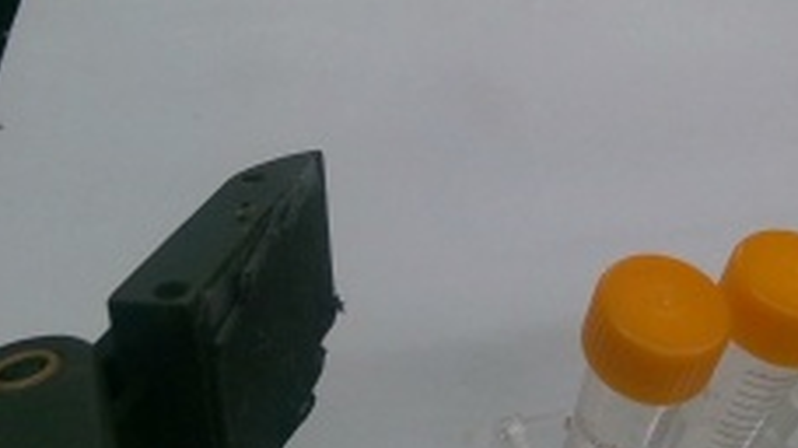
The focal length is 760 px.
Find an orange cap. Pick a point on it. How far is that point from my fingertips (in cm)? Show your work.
Where the fingertips would meet: pixel (582, 202), depth: about 11.2 cm
Orange cap: pixel (656, 330), depth: about 10.8 cm
Ahead = object depth - fingertip depth = 10.8 - 11.2 = -0.4 cm
Right of the fingertips: about 1.0 cm
Down from the fingertips: about 1.8 cm
Total distance = sqrt(ahead^2 + right^2 + down^2) = sqrt((-0.4)^2 + 1.0^2 + 1.8^2) = 2.1 cm
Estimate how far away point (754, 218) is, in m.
0.31
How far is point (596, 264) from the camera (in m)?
0.28
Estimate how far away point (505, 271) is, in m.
0.28
